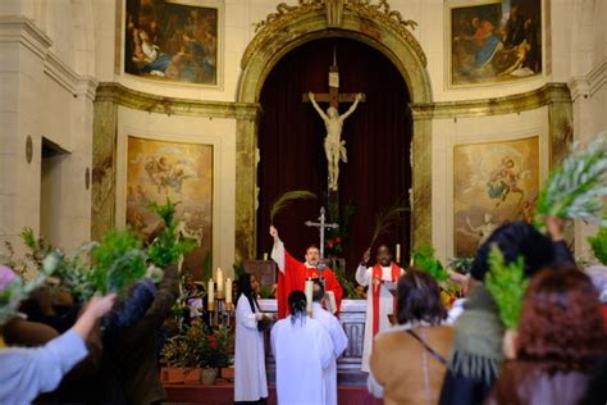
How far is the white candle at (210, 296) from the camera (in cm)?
1257.4
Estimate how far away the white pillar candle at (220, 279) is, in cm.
1256.6
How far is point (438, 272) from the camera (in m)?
5.479
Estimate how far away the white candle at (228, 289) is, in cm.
1221.9
